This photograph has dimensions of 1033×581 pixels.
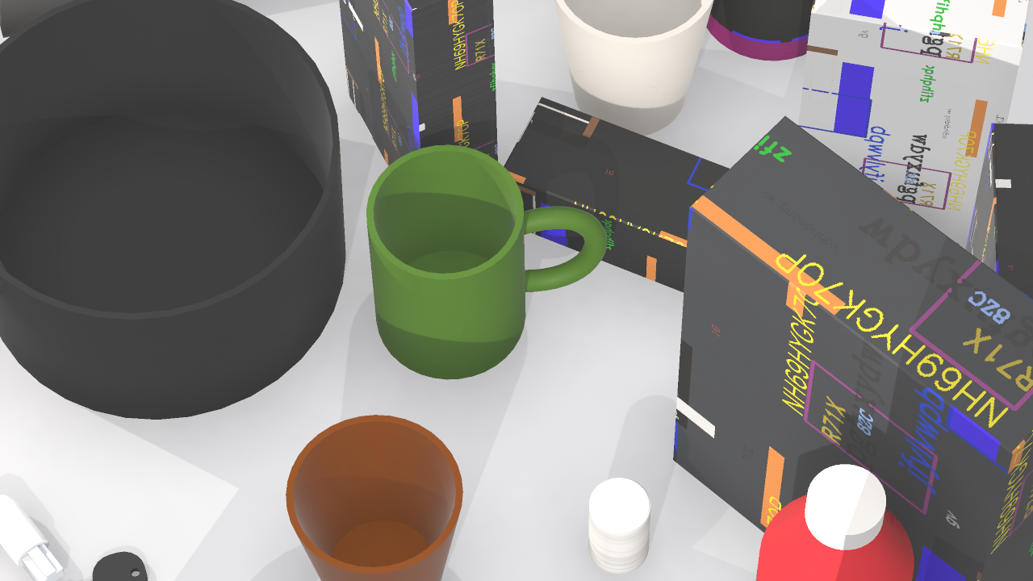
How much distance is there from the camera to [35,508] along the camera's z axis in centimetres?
147.7

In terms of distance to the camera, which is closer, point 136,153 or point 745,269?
point 745,269

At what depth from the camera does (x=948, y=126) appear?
1.454 meters

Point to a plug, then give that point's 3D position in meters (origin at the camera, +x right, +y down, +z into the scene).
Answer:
(26, 542), at (-0.211, 0.108, 1.453)

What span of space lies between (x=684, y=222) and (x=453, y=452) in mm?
144

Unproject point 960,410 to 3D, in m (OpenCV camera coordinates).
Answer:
(0.165, 0.044, 1.253)

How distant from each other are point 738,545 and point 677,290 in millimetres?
129

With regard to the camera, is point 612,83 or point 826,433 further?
point 612,83

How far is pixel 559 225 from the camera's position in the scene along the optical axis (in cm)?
145.9

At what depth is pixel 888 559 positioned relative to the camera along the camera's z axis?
1304 millimetres

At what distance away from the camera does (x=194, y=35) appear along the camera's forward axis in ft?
4.995

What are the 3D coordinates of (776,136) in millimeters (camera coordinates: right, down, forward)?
(101, -60, 1314)

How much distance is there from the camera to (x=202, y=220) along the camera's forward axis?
154.4 cm

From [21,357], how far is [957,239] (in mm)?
424

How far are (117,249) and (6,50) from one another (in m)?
0.110

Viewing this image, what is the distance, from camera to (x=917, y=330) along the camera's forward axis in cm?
127.0

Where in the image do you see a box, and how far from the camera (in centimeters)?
[913, 94], 143.9 centimeters

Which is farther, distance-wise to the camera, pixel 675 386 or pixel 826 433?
pixel 675 386

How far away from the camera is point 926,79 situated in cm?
142.7
